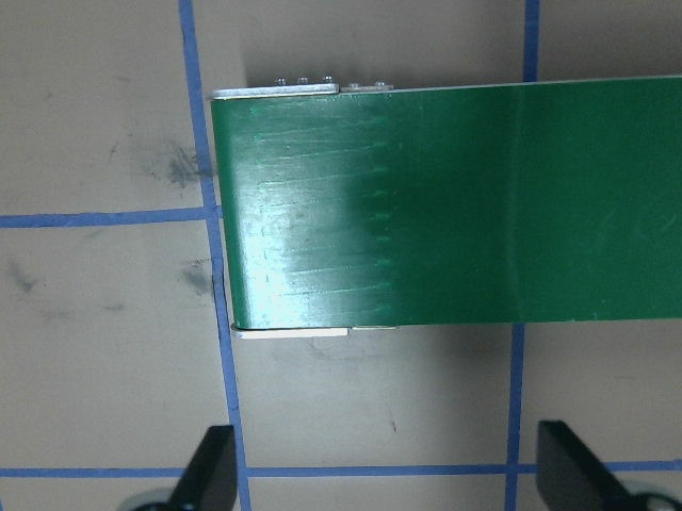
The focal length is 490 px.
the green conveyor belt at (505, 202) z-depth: 31.4 centimetres
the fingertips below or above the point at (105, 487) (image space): above
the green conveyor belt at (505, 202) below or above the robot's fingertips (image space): above
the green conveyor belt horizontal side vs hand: right
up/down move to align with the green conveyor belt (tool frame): 7.6 centimetres up
